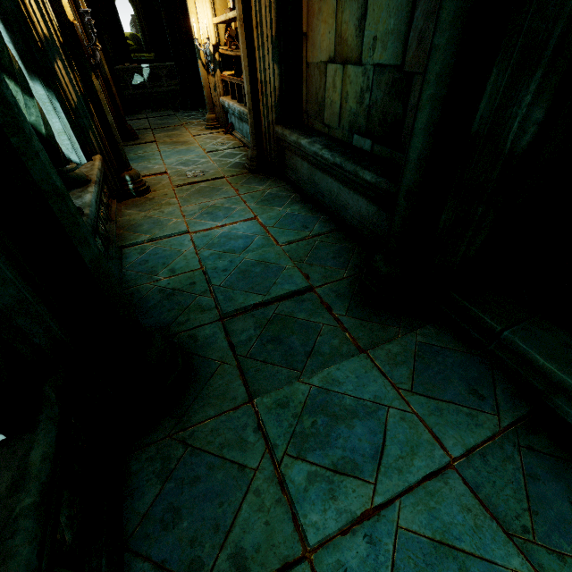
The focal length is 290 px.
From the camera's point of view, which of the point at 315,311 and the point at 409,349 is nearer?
the point at 409,349

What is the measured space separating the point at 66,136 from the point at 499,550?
5.68 m

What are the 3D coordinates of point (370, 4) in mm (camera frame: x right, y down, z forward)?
(906, -3023, 3066)

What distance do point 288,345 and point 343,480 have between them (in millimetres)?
1092

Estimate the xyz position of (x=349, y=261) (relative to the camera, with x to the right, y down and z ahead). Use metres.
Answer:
(0.74, -0.29, 3.38)

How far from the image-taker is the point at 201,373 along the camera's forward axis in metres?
2.32

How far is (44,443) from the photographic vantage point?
1.20 meters

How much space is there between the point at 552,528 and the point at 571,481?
1.10ft

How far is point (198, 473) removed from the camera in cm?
178

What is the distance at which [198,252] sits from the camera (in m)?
3.70

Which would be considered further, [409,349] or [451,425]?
[409,349]

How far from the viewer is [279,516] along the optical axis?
5.27 feet

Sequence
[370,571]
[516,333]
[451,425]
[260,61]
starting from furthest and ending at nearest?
[260,61], [516,333], [451,425], [370,571]

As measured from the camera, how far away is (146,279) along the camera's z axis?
3275 millimetres

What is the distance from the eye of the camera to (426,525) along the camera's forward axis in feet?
5.08

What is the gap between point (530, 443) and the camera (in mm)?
1856

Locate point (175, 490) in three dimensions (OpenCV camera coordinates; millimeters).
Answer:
(-663, 1227, 1719)

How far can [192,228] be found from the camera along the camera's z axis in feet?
13.5

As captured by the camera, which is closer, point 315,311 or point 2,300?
point 2,300

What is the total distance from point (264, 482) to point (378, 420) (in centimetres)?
84

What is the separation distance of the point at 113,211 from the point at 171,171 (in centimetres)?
192

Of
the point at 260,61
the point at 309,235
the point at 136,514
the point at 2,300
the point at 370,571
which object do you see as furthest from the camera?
the point at 260,61

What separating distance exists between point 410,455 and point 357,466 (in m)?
0.35
